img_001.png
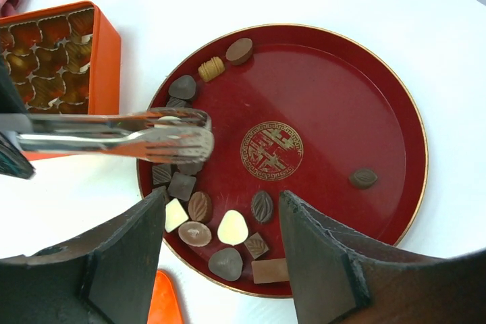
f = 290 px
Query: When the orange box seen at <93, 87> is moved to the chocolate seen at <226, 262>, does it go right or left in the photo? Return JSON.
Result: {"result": "right"}
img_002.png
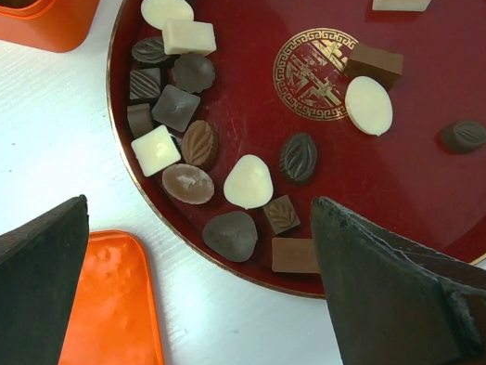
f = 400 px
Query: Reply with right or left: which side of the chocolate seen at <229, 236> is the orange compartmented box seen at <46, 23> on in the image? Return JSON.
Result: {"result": "left"}
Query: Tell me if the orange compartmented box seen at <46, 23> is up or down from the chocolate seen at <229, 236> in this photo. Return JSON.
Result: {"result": "up"}
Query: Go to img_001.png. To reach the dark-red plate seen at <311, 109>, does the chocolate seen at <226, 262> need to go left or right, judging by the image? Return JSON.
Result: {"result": "right"}
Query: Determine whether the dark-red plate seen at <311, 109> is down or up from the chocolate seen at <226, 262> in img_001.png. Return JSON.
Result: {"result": "up"}
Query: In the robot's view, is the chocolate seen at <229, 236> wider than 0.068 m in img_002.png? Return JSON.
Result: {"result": false}
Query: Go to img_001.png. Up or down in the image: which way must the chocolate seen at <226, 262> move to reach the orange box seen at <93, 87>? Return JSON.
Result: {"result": "up"}
